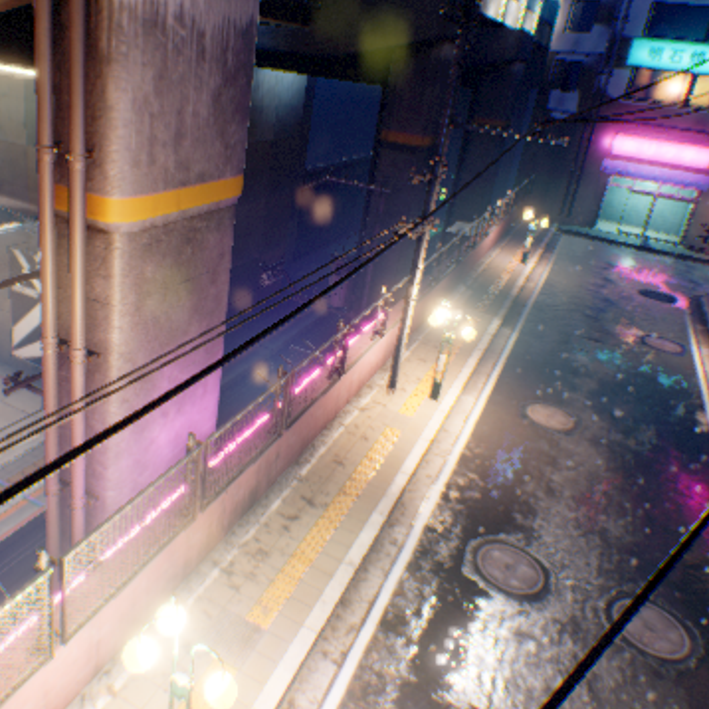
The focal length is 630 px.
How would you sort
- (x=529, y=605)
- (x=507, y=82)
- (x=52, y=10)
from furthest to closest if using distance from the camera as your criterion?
(x=507, y=82)
(x=529, y=605)
(x=52, y=10)

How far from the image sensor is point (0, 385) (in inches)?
909

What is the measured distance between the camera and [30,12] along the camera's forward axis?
813cm

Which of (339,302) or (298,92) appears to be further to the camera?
(298,92)

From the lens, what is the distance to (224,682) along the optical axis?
569 cm

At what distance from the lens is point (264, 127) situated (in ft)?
94.7

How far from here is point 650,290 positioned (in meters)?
27.4

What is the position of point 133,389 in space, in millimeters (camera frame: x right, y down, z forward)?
(-3332, 500, 9257)

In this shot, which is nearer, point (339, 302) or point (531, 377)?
point (531, 377)

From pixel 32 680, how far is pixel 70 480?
4077 millimetres

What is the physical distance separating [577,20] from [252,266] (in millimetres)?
22221

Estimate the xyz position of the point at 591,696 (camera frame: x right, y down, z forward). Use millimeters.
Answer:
(3022, 4414, 9086)

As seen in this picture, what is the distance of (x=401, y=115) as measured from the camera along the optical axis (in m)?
19.6

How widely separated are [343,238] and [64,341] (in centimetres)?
4150

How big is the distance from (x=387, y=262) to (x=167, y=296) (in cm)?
1312

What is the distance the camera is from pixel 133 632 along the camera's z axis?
26.5ft

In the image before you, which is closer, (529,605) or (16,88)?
(529,605)

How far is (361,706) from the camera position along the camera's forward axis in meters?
8.23

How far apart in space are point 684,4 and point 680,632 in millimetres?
31375

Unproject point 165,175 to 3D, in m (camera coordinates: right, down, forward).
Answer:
(-2.59, -2.46, 8.24)

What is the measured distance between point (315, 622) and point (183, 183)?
6349mm

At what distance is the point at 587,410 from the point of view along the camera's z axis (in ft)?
54.1

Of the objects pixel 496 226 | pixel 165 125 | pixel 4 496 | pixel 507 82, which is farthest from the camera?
pixel 507 82
